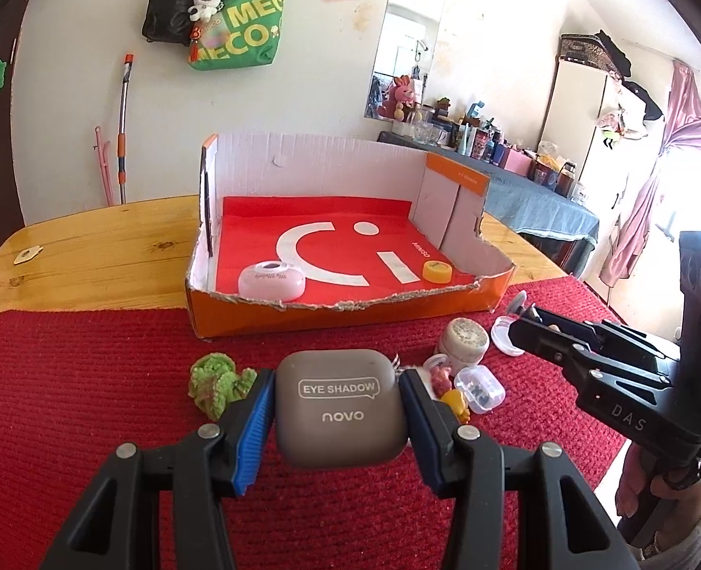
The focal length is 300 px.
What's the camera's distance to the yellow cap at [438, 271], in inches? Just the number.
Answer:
10.9
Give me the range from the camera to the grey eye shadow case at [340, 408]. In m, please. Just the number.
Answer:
0.095
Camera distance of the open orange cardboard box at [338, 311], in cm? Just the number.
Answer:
19.2
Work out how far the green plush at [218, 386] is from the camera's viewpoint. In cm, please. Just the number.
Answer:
13.2
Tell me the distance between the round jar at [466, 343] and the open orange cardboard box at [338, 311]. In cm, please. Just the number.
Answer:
8.9
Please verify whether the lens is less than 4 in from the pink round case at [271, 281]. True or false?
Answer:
false
